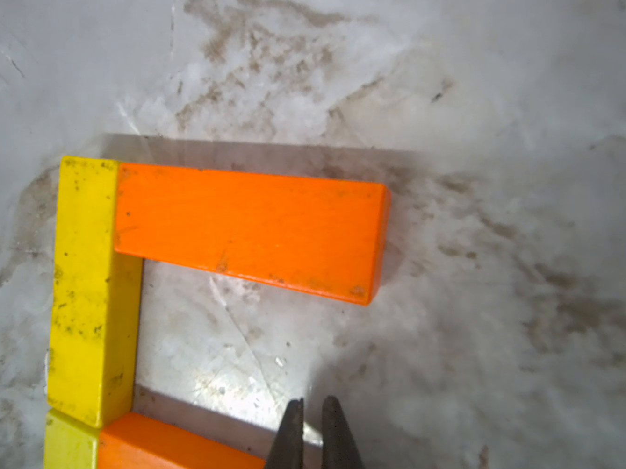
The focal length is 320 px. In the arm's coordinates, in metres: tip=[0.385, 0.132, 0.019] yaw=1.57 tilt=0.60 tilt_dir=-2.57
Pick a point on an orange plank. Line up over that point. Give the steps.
Orange plank: pixel (250, 230)
Spot straight below the gripper: (319, 411)
Offset right in the picture: about -0.015 m
Offset up in the picture: about 0.052 m
Picture right, in the arm's axes = (cos(yaw), sin(yaw)) = (cos(1.57), sin(1.57)) = (0.001, 1.000)
Picture up, in the arm's axes = (-sin(yaw), cos(yaw)) = (-1.000, 0.001)
Move = offset right * picture right + offset up * picture up = -0.015 * (0.001, 1.000) + 0.052 * (-1.000, 0.001) = (-0.052, -0.015) m
New position = tip + move = (0.385, 0.132) + (-0.052, -0.015) = (0.333, 0.117) m
Length of the move = sqrt((-0.052)^2 + (-0.015)^2) = 0.054 m
Lined up to begin with (within 0.02 m)? 0.054 >= 0.02, so no
